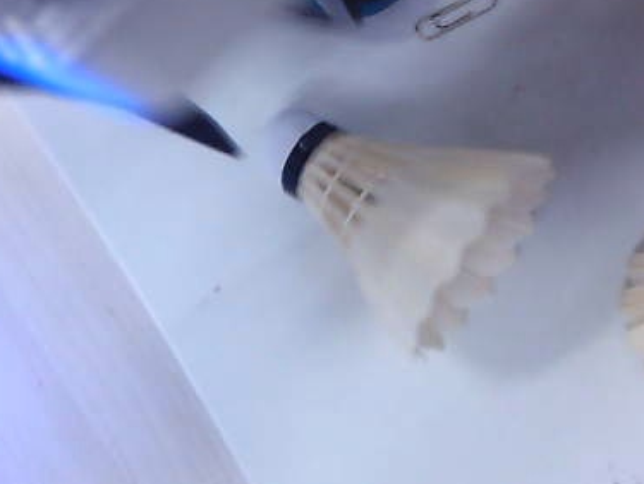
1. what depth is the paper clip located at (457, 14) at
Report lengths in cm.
27.0 cm
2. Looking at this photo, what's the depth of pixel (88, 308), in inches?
12.6 in
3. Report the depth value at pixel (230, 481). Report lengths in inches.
12.1 in
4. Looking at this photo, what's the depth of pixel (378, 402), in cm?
25.2 cm
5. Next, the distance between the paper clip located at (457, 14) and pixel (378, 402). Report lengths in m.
0.133 m
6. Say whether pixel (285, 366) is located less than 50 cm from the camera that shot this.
yes
